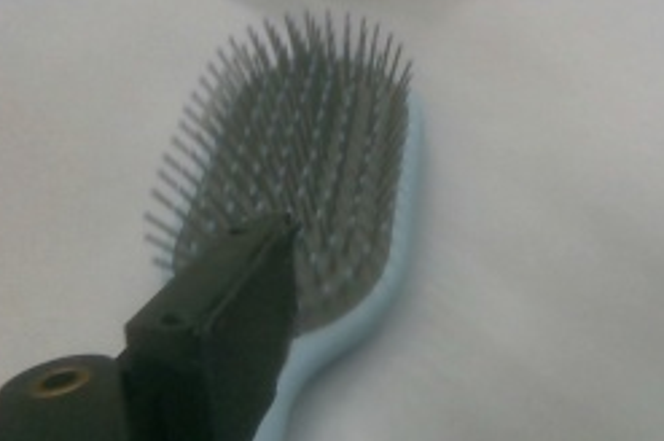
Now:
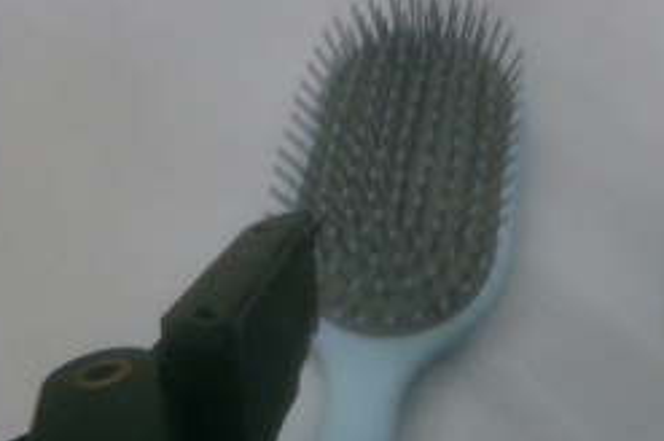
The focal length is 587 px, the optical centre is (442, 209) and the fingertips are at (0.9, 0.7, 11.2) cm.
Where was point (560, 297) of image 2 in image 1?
[461, 295]
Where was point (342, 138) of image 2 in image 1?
[245, 158]
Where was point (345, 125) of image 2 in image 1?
[248, 145]
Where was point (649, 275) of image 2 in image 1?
[555, 271]
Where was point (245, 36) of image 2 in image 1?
[134, 68]
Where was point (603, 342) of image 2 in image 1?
[510, 339]
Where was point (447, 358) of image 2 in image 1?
[342, 361]
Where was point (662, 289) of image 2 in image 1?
[577, 285]
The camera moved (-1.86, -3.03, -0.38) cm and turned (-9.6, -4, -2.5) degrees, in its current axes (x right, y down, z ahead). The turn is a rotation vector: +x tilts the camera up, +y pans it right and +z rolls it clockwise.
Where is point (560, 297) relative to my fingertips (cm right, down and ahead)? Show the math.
Match in image 1: (461, 295)
Lens distortion: small
Corrected for the turn = (461, 295) rotated by (9.6, 4, 2.5) degrees = (500, 198)
Disparity in y = 198 − 297 = -99 px
Pixels from centre = 198 − 209 = -11 px
Depth = (focal length × move down − pixels from centre × move ahead) ÷ disparity = (587 × (-3.03) − (-11) × (-0.38)) ÷ (-99) = (-1778.61 − 4.18) ÷ (-99) = -1782.79 ÷ (-99) = 18.0 cm
Right of the camera = (x − centre x) × depth ÷ focal length = (560 − 442) × 18.0 ÷ 587 = 3.6 cm
Down from the camera = (y − centre y) × depth ÷ focal length = (297 − 209) × 18.0 ÷ 587 = 2.7 cm
From the fingertips = (right, down, depth) − fingertips = (3.6, 2.7, 18.0) − (0.9, 0.7, 11.2) = (2.7, 2.0, 6.8) cm
If I closed now, would that point be between the fingertips? no
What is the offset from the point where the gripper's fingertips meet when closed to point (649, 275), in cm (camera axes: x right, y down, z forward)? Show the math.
Match in image 1: (555, 271)
Lens distortion: small
Corrected for the turn = (555, 271) rotated by (9.6, 4, 2.5) degrees = (597, 178)
Disparity in y = 178 − 275 = -97 px
Pixels from centre = 178 − 209 = -31 px
Depth = (focal length × move down − pixels from centre × move ahead) ÷ disparity = (587 × (-3.03) − (-31) × (-0.38)) ÷ (-97) = (-1778.61 − 11.78) ÷ (-97) = -1790.39 ÷ (-97) = 18.5 cm
Right of the camera = (x − centre x) × depth ÷ focal length = (649 − 442) × 18.5 ÷ 587 = 6.5 cm
Down from the camera = (y − centre y) × depth ÷ focal length = (275 − 209) × 18.5 ÷ 587 = 2.1 cm
From the fingertips = (right, down, depth) − fingertips = (6.5, 2.1, 18.5) − (0.9, 0.7, 11.2) = (5.6, 1.4, 7.3) cm
If I closed now, would that point be between the fingertips? no
